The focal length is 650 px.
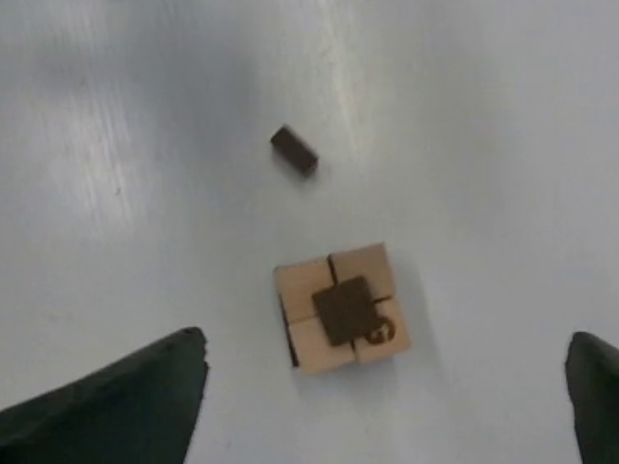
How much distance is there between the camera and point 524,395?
428 mm

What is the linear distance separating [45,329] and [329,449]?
0.196 m

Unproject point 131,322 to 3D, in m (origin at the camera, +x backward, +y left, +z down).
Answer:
(-0.431, 0.112, 0.058)

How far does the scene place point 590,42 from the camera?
0.437m

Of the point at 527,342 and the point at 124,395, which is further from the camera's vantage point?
the point at 527,342

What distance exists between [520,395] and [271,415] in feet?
0.557

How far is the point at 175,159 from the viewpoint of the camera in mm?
435

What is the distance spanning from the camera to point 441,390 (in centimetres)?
42.9

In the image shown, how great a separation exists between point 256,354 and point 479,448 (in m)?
0.164

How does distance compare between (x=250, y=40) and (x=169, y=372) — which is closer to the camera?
(x=169, y=372)

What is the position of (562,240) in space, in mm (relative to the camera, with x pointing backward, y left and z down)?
(-432, -175, 5)

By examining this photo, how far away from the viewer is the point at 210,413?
0.429 metres

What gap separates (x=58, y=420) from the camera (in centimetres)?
9.6

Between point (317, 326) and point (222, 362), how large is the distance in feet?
0.330

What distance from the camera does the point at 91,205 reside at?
1.424ft

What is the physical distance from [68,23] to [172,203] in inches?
5.07

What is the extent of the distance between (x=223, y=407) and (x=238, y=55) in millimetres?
228

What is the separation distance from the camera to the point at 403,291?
16.98 inches

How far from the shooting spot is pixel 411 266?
43.2cm

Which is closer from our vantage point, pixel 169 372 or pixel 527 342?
pixel 169 372

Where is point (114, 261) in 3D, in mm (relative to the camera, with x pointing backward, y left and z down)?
(-433, 121, 19)
